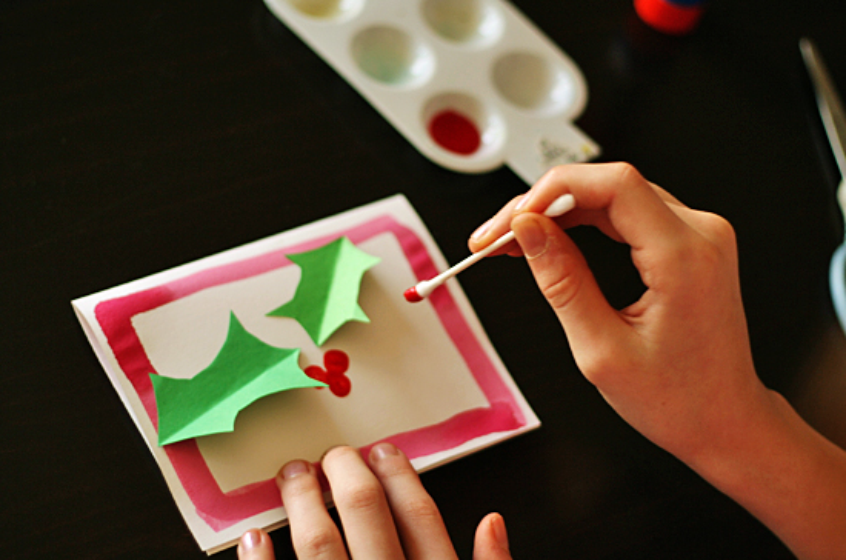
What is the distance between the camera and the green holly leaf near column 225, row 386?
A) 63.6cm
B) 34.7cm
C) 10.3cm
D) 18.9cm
B)
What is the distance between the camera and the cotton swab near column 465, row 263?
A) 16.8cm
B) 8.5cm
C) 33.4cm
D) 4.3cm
C)
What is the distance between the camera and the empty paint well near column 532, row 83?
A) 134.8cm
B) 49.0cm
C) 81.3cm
B)
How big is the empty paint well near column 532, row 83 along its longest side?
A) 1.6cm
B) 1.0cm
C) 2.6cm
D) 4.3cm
D)
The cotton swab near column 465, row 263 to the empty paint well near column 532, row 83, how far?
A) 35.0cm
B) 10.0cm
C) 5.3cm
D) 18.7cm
D)
